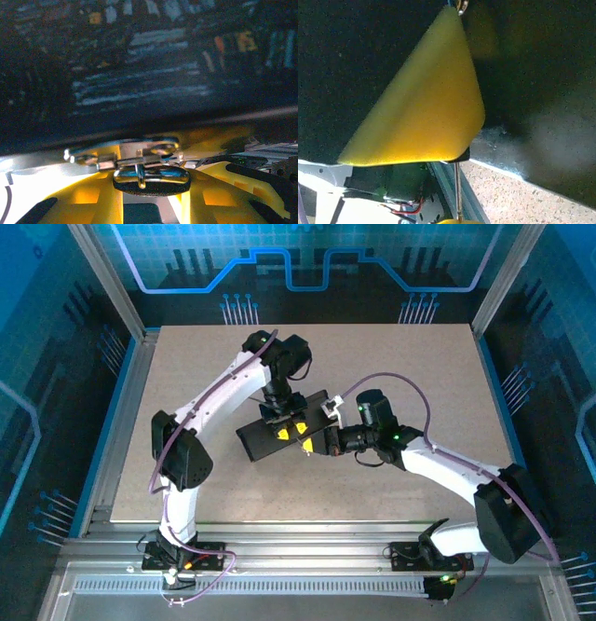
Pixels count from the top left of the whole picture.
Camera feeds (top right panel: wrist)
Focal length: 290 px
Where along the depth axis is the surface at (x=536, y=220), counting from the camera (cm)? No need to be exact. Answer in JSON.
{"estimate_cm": 27}
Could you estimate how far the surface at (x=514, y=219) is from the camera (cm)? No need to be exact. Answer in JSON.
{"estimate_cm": 30}
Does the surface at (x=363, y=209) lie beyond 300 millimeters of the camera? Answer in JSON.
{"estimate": true}
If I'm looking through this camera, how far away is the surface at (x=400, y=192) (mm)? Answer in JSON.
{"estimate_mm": 443}
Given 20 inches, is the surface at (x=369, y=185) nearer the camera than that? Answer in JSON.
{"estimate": true}
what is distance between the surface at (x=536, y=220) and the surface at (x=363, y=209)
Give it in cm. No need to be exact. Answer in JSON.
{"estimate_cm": 57}
